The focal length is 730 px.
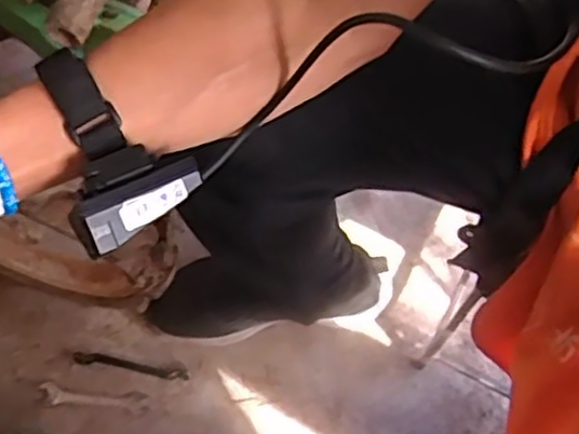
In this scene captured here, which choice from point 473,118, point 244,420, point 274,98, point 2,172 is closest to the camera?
point 2,172

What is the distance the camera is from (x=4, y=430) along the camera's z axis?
0.828m

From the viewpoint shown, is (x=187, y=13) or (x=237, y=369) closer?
(x=187, y=13)

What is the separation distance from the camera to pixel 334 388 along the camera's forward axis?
2.851ft

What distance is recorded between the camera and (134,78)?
1.288 feet

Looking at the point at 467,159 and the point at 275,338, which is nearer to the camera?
the point at 467,159

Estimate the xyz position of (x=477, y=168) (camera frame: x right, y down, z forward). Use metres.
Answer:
(0.136, -0.035, 0.530)

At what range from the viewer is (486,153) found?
52.6 centimetres

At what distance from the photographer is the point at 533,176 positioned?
51.6 centimetres

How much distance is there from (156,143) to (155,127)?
1.0 cm

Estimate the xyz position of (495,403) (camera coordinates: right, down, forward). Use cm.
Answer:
(24.1, 21.8, 86.3)

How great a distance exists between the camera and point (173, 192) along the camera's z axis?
0.393 meters

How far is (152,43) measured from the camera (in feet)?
1.298

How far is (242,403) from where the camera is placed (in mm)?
854

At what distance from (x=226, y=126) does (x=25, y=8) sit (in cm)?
45.1

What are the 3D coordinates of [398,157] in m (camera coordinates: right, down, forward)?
(0.079, -0.044, 0.535)

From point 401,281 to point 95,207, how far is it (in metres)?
0.604

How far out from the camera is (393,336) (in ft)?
2.921

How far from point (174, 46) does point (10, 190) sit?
116mm

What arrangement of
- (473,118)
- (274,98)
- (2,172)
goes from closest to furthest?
1. (2,172)
2. (274,98)
3. (473,118)

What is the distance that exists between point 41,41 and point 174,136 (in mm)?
482

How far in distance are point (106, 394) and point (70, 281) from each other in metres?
0.141
